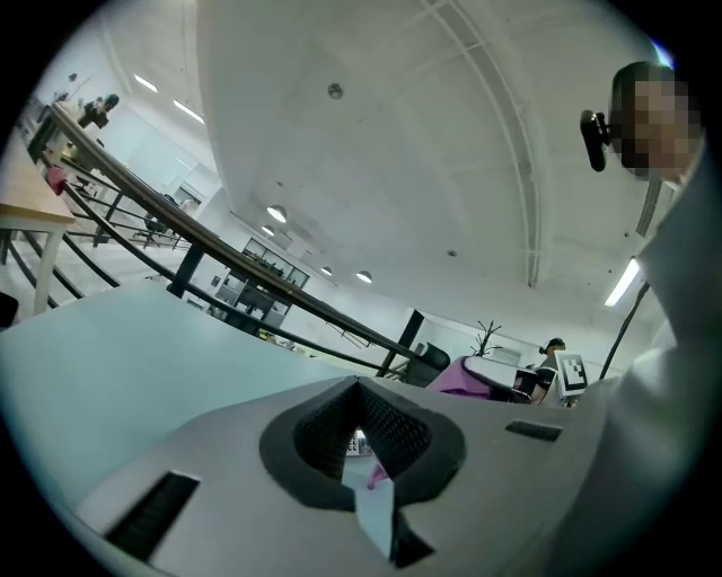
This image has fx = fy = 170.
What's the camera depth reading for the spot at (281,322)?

around 6.81 meters

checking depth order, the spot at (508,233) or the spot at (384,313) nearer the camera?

the spot at (508,233)

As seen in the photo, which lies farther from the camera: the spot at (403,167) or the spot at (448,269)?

the spot at (448,269)

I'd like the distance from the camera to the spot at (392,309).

around 5.50 meters

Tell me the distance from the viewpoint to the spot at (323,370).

around 0.74 meters

